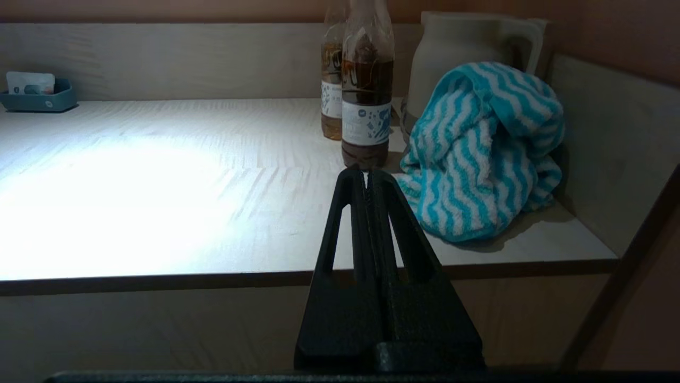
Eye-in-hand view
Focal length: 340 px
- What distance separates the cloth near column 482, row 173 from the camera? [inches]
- around 13.1 inches
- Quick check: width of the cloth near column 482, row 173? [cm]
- around 16.6 centimetres
